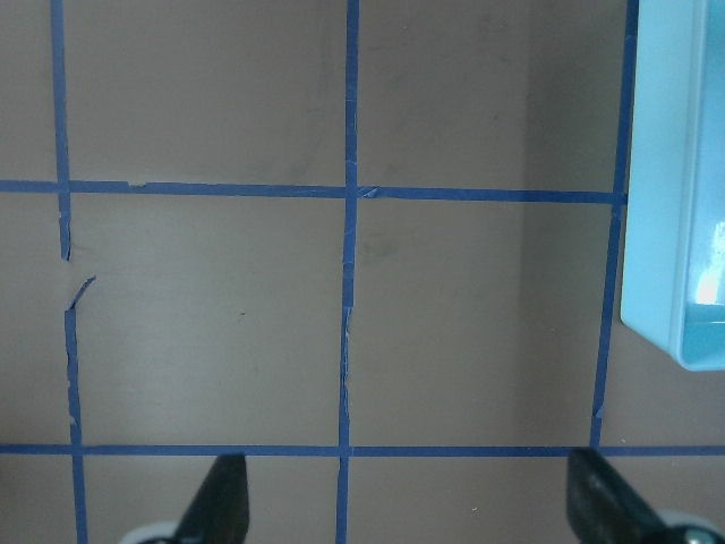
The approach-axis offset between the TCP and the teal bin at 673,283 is 9.6 inches.
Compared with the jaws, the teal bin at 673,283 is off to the right.
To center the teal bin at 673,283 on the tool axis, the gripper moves 8.8 inches to the right and 0.9 inches up.
